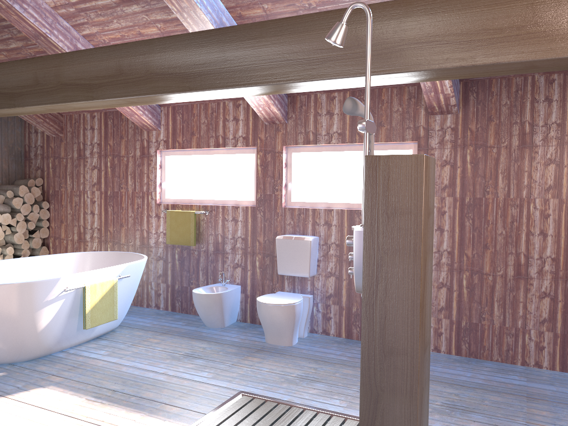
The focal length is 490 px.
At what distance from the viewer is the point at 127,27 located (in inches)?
163

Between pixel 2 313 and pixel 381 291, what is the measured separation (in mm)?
2741

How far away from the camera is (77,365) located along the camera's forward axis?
3666 millimetres

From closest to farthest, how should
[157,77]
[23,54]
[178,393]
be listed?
[178,393]
[157,77]
[23,54]

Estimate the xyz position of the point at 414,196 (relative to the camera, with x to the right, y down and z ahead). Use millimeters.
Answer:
(545, -68, 2053)

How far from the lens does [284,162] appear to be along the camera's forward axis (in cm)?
468

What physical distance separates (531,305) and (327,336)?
5.61 feet

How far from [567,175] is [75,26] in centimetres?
416

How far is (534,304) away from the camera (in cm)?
374

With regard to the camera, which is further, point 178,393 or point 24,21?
point 24,21

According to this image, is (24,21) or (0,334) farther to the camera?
(24,21)

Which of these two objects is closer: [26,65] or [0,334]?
[0,334]

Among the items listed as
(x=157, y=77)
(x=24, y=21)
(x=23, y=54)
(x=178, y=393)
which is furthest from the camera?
(x=23, y=54)

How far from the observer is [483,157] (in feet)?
12.7

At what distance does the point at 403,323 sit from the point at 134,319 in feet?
11.8

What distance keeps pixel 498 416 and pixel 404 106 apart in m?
2.44

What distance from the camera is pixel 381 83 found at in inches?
117

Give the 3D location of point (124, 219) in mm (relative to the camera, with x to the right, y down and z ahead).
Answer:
(-1818, 73, 5607)

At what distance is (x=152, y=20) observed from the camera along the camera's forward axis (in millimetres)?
3974

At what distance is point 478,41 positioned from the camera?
2.54 m

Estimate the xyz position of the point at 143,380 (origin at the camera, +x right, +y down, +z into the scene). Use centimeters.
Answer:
(-97, 115, 340)

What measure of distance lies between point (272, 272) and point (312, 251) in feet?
1.81

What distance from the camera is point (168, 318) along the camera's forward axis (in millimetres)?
5029
